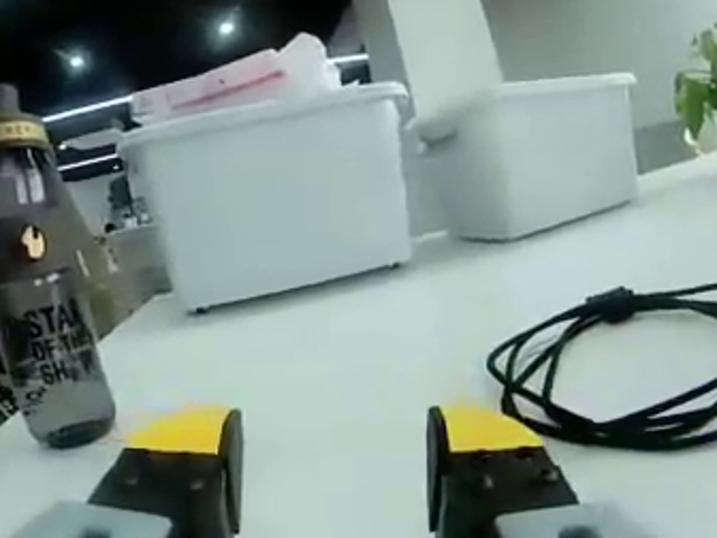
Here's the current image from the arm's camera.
Depth-wise, the point at 301,197 or the white desktop near 342,376: which comes first?
(A) the point at 301,197 (B) the white desktop near 342,376
(B)
Which is the more faraway one, the point at 558,235 or the point at 639,498?
(A) the point at 639,498 (B) the point at 558,235
(B)
Compute the norm of the vector from the point at 301,197 to the point at 109,131.
(A) 212.6 inches (B) 437.2 inches (C) 304.8 inches
(A)
How far back from the lens is the point at 558,122?
(A) 46.4 inches (B) 83.2 inches (C) 25.9 inches (D) 14.4 inches
(C)
Which of these two is further from the camera: the point at 442,351, the point at 212,519?
(A) the point at 212,519 (B) the point at 442,351
(B)
Say the depth of the point at 109,131.
(A) 190.0 inches (B) 267.2 inches (C) 135.2 inches (D) 96.2 inches
(A)
Estimate how far the point at 639,498 lies from the white desktop near 342,376 in the physical scene.
(A) 5.0 inches (B) 9.0 inches
(B)
